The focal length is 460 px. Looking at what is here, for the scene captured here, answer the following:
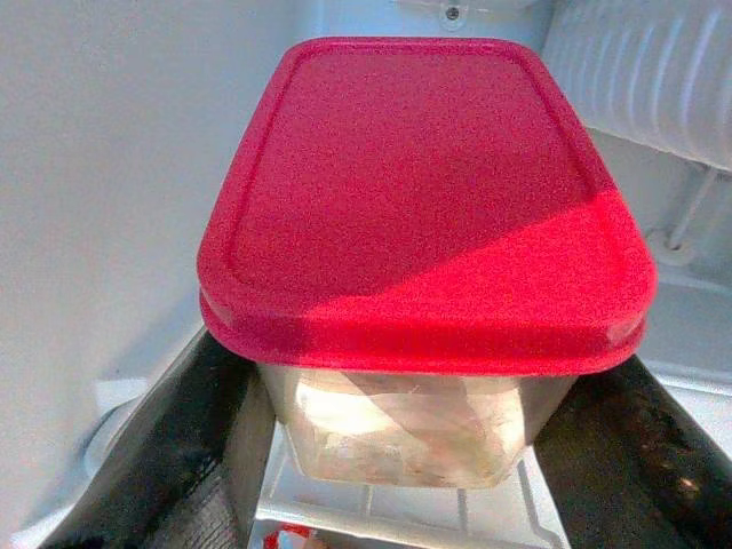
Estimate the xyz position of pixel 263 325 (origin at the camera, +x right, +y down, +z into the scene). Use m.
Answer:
(-0.013, 0.007, 0.056)

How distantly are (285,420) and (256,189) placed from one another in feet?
0.133

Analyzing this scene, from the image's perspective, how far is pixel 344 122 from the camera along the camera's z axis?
0.085 m

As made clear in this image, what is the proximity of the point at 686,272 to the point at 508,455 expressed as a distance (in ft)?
0.956

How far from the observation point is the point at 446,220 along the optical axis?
0.216ft

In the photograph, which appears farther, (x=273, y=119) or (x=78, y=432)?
(x=78, y=432)

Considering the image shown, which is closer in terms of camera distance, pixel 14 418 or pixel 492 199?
pixel 492 199

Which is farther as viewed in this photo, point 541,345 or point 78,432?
point 78,432

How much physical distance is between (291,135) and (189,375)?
0.044 meters

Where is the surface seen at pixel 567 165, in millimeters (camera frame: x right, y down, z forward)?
(33, -17, 75)

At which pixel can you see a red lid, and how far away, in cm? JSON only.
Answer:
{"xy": [423, 195], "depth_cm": 7.0}

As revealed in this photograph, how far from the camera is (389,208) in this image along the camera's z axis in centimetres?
6.8

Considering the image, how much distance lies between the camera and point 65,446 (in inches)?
6.15

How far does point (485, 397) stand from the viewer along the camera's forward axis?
71mm

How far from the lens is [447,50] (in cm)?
10.5

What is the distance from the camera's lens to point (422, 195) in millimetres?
70

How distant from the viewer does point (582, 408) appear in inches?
2.83

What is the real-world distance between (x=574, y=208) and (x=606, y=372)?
24 mm
